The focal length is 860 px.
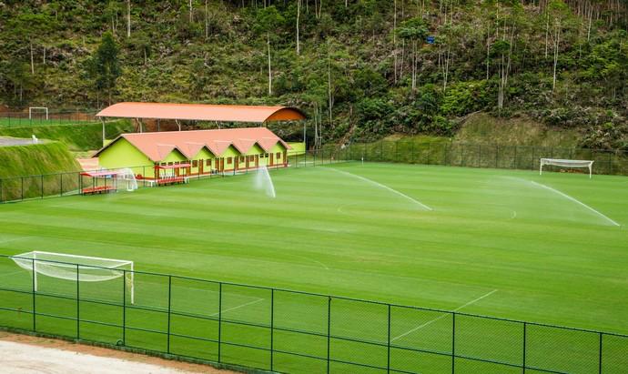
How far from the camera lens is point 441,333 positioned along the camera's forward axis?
1270 inches

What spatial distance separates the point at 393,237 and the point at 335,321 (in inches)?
795

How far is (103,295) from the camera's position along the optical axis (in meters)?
37.0

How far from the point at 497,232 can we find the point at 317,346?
27229 millimetres

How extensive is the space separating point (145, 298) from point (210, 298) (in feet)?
9.23

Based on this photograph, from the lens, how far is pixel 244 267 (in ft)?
144

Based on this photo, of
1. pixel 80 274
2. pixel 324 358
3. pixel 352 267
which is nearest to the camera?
pixel 324 358

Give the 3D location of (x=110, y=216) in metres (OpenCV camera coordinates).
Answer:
(-14.17, 2.03, 59.75)

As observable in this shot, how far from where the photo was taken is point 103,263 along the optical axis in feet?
127

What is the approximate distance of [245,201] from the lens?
68562 mm

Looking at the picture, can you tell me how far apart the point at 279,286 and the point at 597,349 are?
49.5 feet

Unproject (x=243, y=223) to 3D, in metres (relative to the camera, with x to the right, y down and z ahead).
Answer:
(-4.75, 2.45, 57.75)

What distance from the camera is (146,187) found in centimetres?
7712

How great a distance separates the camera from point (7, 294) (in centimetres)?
3772

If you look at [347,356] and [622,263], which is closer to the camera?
[347,356]

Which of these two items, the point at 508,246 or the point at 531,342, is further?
the point at 508,246

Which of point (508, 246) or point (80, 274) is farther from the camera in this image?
point (508, 246)

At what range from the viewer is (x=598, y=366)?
28.5 meters

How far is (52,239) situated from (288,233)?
47.1ft

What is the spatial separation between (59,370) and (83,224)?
29183 mm

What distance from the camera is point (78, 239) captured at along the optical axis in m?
50.4

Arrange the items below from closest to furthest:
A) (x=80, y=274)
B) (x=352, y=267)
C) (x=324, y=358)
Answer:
(x=324, y=358), (x=80, y=274), (x=352, y=267)

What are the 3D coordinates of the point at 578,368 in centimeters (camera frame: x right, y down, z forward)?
(868, 598, 2816)
